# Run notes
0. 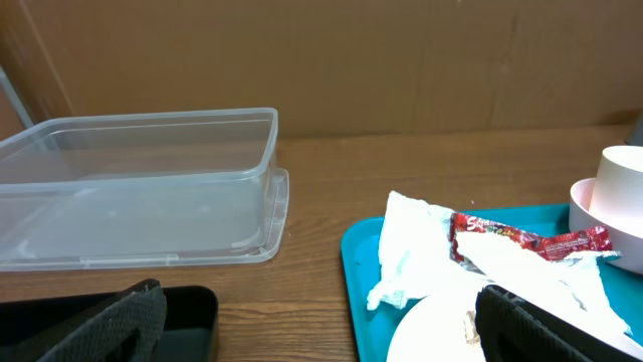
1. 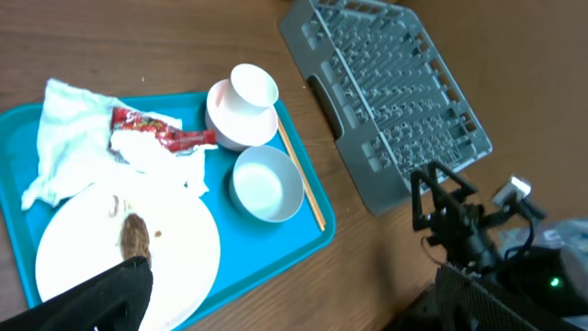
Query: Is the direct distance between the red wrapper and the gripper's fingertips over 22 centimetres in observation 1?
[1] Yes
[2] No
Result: 1
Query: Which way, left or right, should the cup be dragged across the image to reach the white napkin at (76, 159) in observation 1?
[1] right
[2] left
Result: 2
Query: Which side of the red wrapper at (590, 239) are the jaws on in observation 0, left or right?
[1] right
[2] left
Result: 2
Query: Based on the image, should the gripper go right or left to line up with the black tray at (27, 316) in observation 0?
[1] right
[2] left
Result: 2
